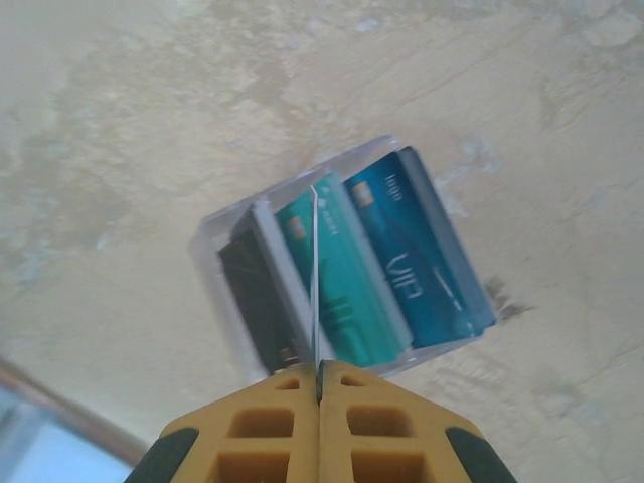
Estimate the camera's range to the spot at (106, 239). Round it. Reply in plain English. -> Measured from the camera, the spot at (106, 239) is 9 inches away.
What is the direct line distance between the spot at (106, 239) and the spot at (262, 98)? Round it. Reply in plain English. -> In the real scene, the spot at (106, 239) and the spot at (262, 98) are separated by 5 inches, point to point.
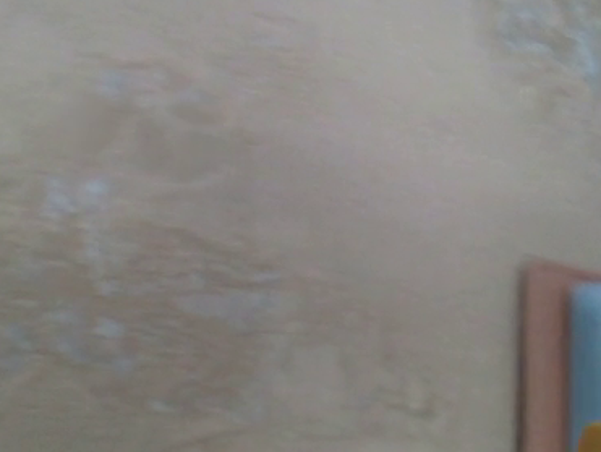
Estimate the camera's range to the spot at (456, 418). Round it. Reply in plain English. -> Measured from the camera, the spot at (456, 418) is 7 inches away.
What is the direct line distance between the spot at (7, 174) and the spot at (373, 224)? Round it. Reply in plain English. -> In the real scene, the spot at (7, 174) and the spot at (373, 224) are separated by 4 inches, point to point.
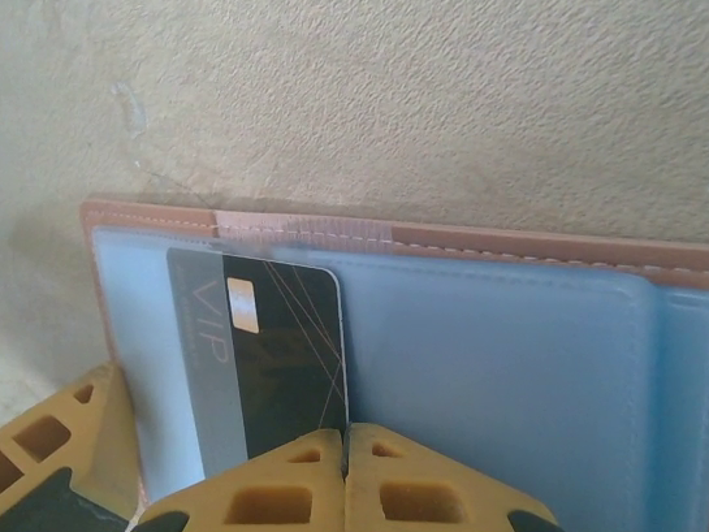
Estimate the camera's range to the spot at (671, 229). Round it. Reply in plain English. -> Measured from the camera, the spot at (671, 229) is 3 inches away.
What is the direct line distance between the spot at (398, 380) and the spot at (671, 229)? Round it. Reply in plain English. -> In the real scene, the spot at (398, 380) and the spot at (671, 229) are separated by 2 inches, point to point.
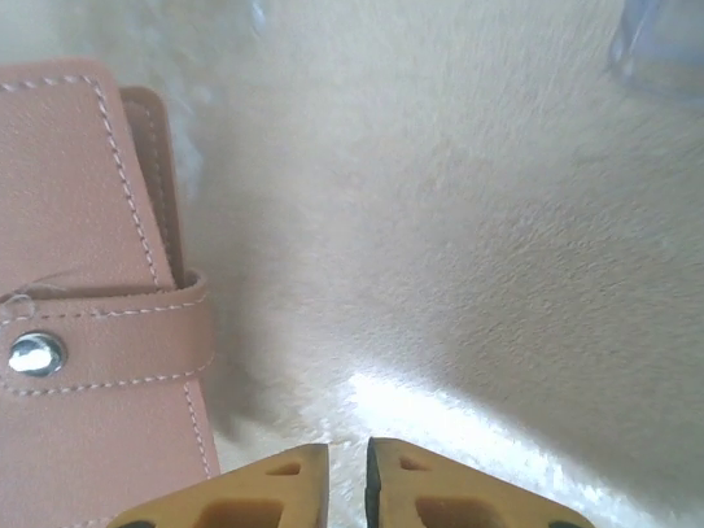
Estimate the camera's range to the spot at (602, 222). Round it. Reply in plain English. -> Measured from the camera, the spot at (602, 222) is 3 inches away.
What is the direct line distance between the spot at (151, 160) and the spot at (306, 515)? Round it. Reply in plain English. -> In the real scene, the spot at (151, 160) and the spot at (306, 515) are separated by 3 inches, point to point.
